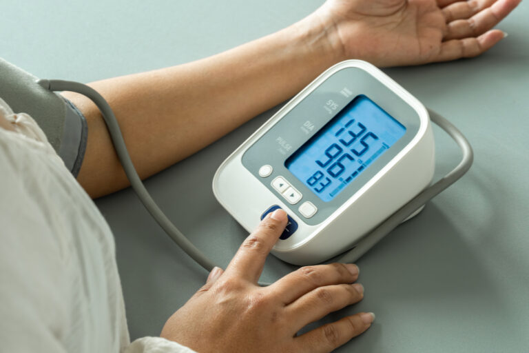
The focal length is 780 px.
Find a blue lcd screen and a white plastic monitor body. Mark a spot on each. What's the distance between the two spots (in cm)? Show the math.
Blue lcd screen: pixel (345, 147), depth ≈ 54.5 cm
White plastic monitor body: pixel (357, 205), depth ≈ 51.7 cm
Difference across the image ≈ 3.9 cm
Depth difference = 54.5 - 51.7 = 2.8 cm
Straight-line distance = √(difference across the image² + depth difference²) = √(3.9² + 2.8²) = 4.8 cm
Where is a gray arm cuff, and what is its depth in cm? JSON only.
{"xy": [73, 138], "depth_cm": 55.1}
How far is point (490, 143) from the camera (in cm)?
58.1
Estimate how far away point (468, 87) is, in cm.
61.6
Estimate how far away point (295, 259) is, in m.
0.530
